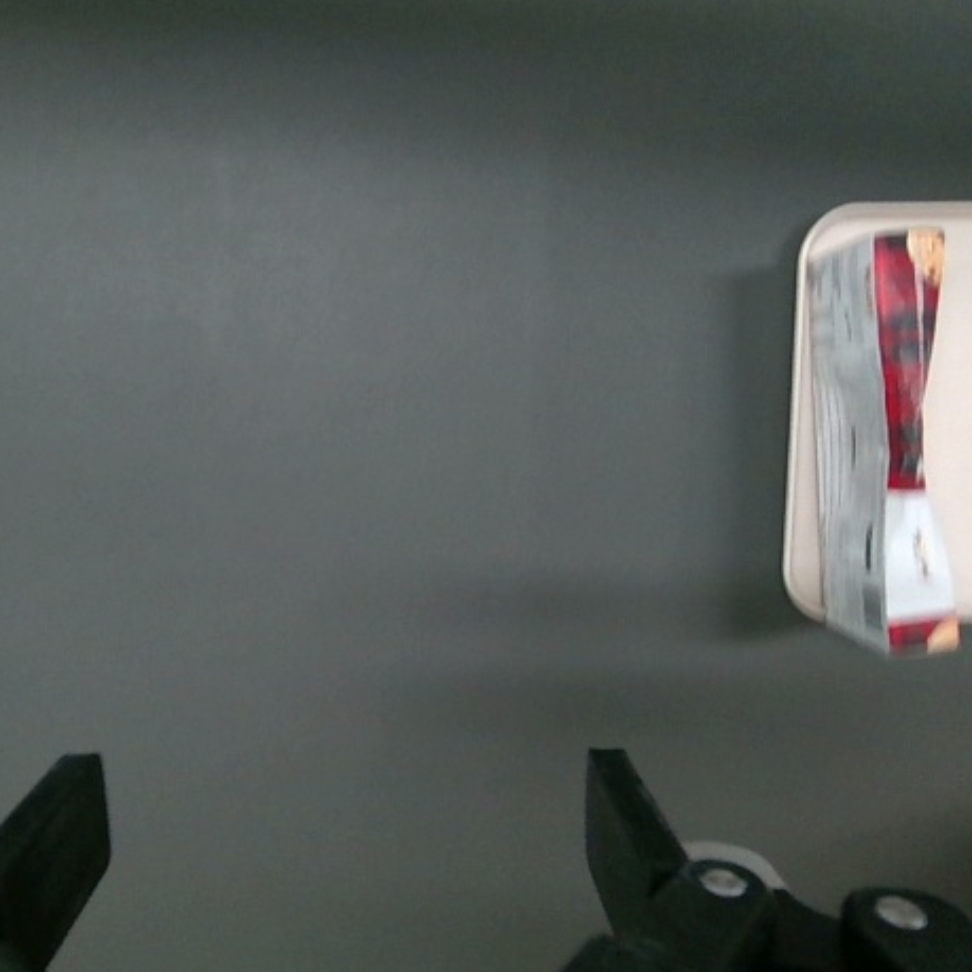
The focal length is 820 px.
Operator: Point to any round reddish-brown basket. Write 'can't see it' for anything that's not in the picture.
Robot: can't see it
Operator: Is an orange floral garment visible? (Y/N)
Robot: N
